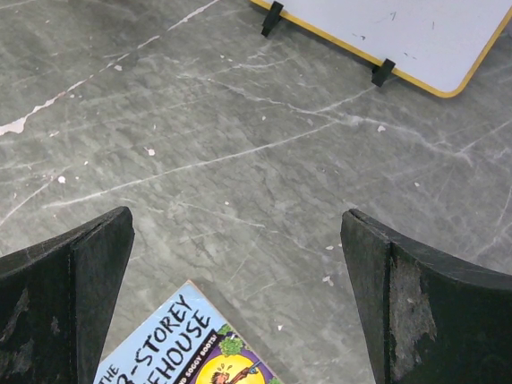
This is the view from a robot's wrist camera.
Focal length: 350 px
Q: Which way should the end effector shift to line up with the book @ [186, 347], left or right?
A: left
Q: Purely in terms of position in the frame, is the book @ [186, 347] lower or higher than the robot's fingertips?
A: lower
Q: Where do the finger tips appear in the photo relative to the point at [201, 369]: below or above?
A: above
